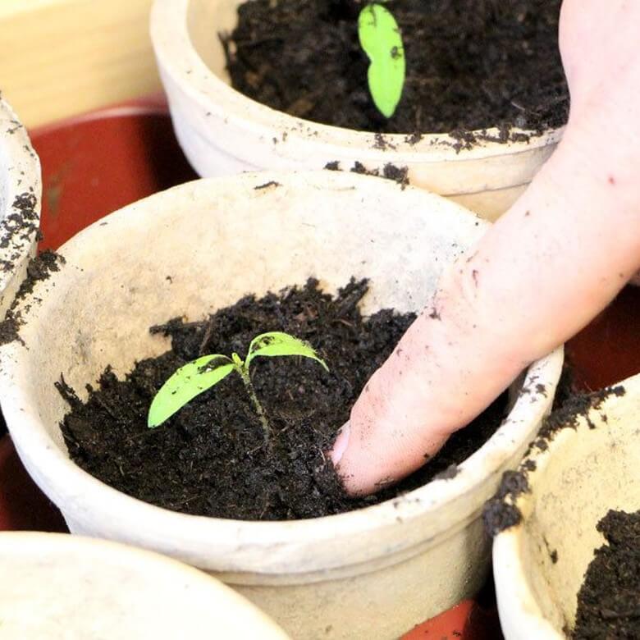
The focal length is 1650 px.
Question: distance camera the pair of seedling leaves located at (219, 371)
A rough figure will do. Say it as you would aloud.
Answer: Twenty-seven centimetres.

